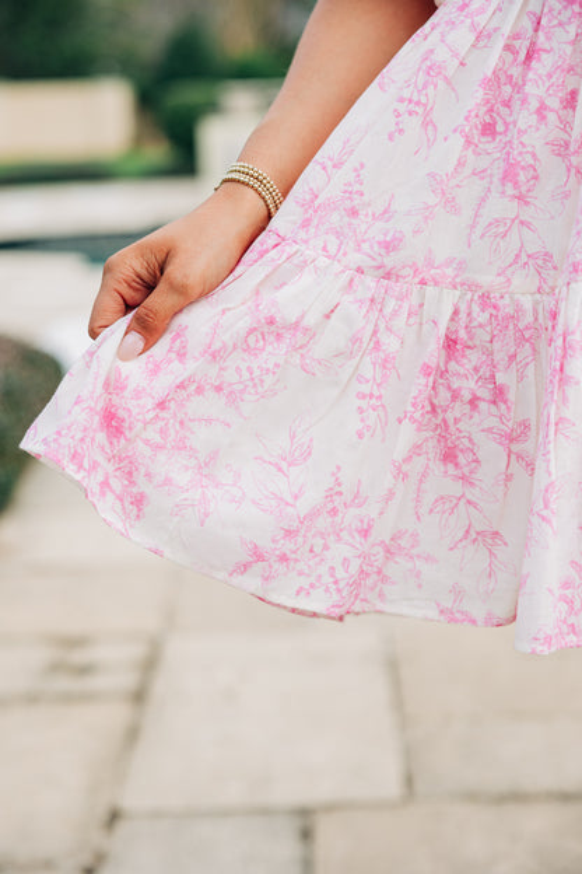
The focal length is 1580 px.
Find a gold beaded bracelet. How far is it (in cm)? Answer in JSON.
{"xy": [255, 184], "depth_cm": 154.7}
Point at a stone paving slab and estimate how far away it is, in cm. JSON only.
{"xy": [267, 724], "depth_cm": 253.0}
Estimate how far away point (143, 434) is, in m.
1.51
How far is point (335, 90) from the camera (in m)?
1.57
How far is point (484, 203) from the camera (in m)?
1.50
